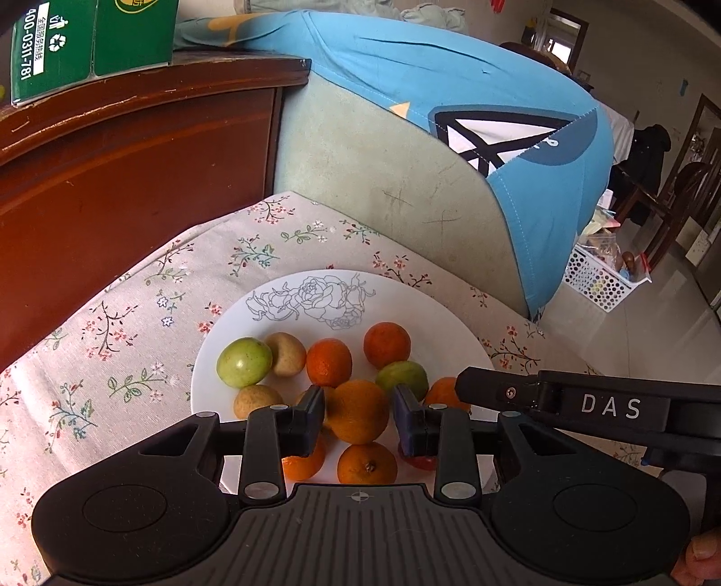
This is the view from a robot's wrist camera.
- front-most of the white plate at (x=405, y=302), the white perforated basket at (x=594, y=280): The white plate
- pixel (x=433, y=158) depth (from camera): 26.5 cm
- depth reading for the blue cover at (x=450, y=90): 22.3 cm
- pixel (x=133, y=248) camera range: 24.1 cm
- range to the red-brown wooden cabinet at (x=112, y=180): 18.8 cm
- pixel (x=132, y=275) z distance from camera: 23.8 cm
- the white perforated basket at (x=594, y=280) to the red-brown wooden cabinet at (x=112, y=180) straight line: 126.5 cm
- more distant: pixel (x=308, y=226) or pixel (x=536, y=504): Pixel (x=308, y=226)
